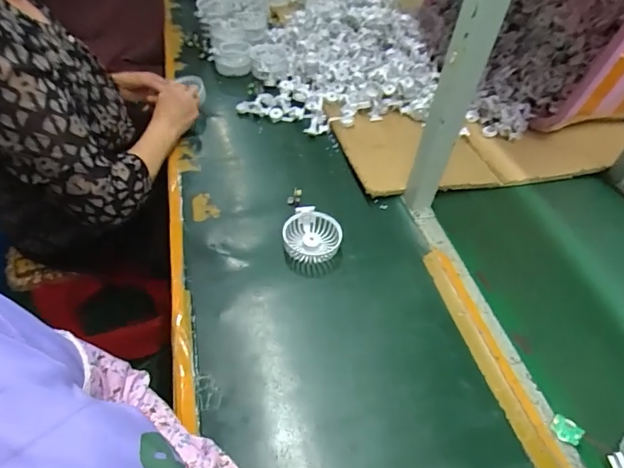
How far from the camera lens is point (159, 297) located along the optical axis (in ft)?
3.680

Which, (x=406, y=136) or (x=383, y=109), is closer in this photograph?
(x=406, y=136)

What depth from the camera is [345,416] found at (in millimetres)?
490

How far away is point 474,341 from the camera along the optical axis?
0.562 meters

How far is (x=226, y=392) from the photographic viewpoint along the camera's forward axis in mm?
501

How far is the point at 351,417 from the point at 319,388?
52 millimetres

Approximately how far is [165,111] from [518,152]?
0.690 m

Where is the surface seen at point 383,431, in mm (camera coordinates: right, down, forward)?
(81, 225, 477)

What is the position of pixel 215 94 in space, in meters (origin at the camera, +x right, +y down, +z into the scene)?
(-0.208, -0.301, 0.907)

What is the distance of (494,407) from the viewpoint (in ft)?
1.657

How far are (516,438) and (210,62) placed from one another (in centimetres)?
90.5

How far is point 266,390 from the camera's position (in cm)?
50.5

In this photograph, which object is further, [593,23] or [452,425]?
[593,23]

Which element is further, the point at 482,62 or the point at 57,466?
the point at 482,62

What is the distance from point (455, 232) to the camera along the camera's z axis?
73.4 centimetres

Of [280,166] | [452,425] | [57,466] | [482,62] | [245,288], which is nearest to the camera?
[57,466]

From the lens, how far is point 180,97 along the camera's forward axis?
2.466ft

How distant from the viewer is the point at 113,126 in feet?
2.285

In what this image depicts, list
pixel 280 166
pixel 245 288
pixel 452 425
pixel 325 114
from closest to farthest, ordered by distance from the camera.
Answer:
pixel 452 425 → pixel 245 288 → pixel 280 166 → pixel 325 114

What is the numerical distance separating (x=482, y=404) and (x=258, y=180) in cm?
49.8

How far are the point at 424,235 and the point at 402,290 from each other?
125 millimetres

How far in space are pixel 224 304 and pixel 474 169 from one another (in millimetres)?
531

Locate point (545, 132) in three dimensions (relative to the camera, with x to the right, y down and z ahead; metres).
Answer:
(0.494, -0.213, 0.887)
